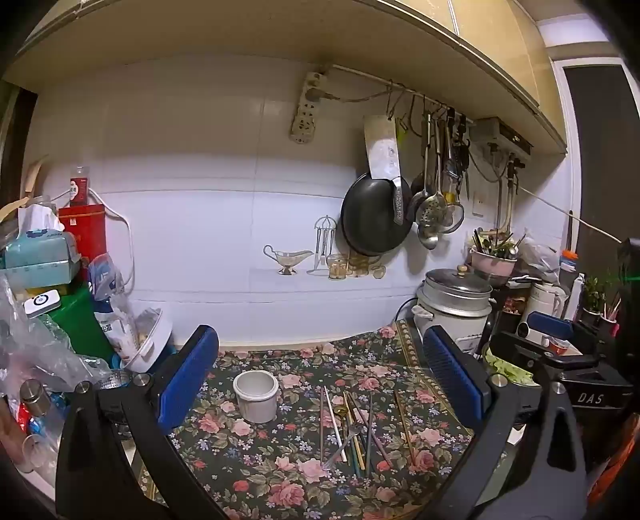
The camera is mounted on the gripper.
Query: How far away does the single gold chopstick @ x=404, y=424 sit from the point where this was shot, in centimeters? Reply in plain English.
Result: From the viewpoint of this photo, the single gold chopstick @ x=404, y=424 is 43.2 cm away.
Query: I'd like the distance from the camera to the black pan @ x=375, y=216. Measure in centimeters. Reply in plain English.
Result: From where the picture was taken, the black pan @ x=375, y=216 is about 61.0 cm away.
Query: What's the camera depth reading for the spot at pixel x=225, y=255, in centimeters? Reply in plain English.
Result: The distance between the lens and the spot at pixel x=225, y=255 is 59.6 cm.
Query: Estimate depth: the silver fork @ x=344, y=445. Measure in centimeters. Reply in plain English.
Result: The silver fork @ x=344, y=445 is at a depth of 38.1 cm.
Query: What is the true 3D distance from the spot at pixel x=225, y=255 to the single gold chopstick @ x=404, y=424, in centimeters? Reply in plain English.
Result: The Euclidean distance from the spot at pixel x=225, y=255 to the single gold chopstick @ x=404, y=424 measures 59.5 cm.
